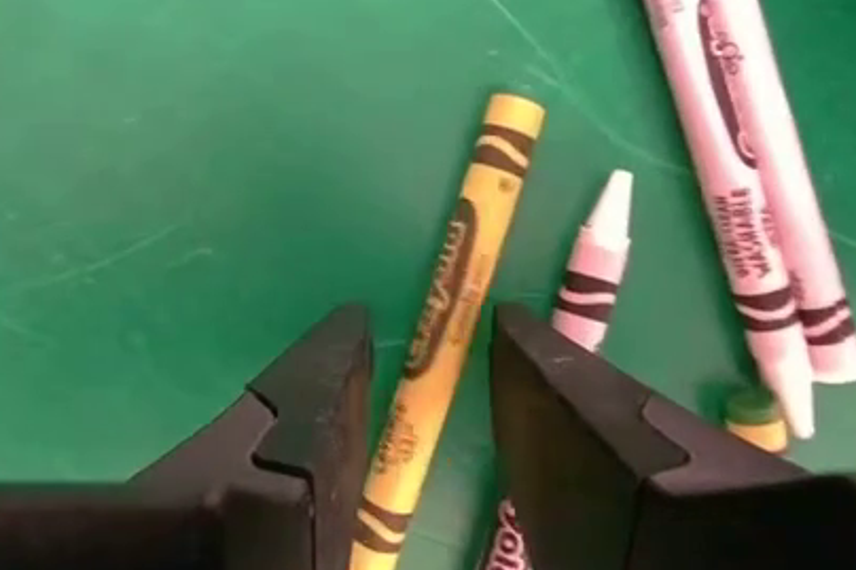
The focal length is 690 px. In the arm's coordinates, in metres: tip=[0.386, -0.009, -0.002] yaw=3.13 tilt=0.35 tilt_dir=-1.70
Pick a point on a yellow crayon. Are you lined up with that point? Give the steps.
Yellow crayon: pixel (490, 193)
Spot straight below the gripper: (438, 344)
Error right in the picture ≈ 0.008 m
Error up in the picture ≈ 0.023 m
Picture right, in the arm's axes = (cos(yaw), sin(yaw)) = (cos(3.13), sin(3.13)) = (-1.000, 0.012)
Picture up, in the arm's axes = (-sin(yaw), cos(yaw)) = (-0.012, -1.000)
Move = error right · picture right + error up · picture up = 0.008 · (-1.000, 0.012) + 0.023 · (-0.012, -1.000) = (-0.008, -0.023) m
Target = tip + move = (0.386, -0.009) + (-0.008, -0.023) = (0.378, -0.032) m
Distance to move = √((-0.008)² + (-0.023)²) = 0.024 m
Lined up (within 0.02 m)? 0.024 ≥ 0.02, so no
